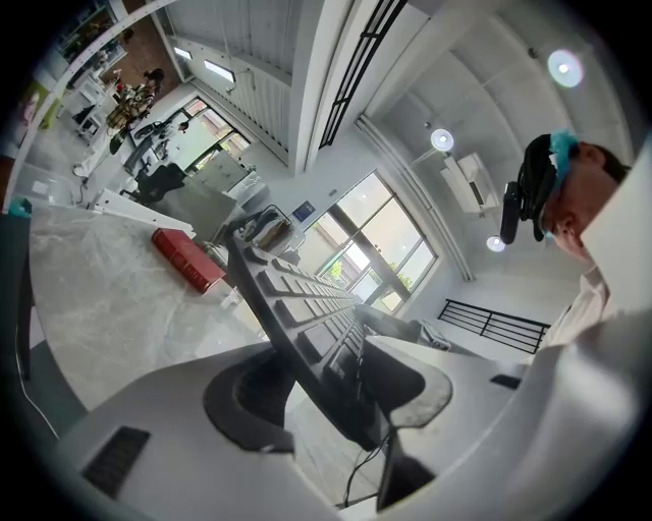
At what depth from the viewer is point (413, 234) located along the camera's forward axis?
167.38 inches

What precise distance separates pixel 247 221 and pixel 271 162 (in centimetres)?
159.8

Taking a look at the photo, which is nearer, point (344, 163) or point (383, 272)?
point (344, 163)

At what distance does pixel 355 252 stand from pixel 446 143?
9.657ft

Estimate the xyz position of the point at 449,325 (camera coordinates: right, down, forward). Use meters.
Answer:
(3.631, 1.855, 3.721)

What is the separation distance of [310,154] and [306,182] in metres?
0.632

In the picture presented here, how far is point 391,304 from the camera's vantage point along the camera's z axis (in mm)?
4231

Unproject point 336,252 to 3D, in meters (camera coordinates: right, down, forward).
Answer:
(0.201, -0.258, 3.742)

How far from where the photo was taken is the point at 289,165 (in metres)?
3.082

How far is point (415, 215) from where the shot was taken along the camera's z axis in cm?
384.3

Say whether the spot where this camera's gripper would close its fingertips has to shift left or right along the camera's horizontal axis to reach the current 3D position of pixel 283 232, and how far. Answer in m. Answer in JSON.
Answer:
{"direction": "left", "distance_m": 0.867}

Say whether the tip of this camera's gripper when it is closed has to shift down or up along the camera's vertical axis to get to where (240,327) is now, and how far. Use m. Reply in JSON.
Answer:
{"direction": "down", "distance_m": 0.176}

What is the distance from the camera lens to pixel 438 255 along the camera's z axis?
4106 mm

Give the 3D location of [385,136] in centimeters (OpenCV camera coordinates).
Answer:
(136.9, -304.8, 294.7)

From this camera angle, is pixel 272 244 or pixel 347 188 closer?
pixel 272 244

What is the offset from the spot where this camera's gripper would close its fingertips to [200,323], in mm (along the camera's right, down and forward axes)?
(-371, 116, 234)

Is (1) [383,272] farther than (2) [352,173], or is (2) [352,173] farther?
(1) [383,272]

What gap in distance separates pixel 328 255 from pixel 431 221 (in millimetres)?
3097

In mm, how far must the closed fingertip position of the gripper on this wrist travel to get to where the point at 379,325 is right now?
157

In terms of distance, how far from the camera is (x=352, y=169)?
11.292 ft

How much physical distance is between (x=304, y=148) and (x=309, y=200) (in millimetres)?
1121

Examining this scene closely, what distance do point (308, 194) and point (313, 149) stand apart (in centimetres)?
99.1

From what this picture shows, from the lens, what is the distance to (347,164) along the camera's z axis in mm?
3406

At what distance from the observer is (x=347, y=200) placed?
367.5 cm

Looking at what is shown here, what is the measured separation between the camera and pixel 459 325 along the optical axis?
11.427ft
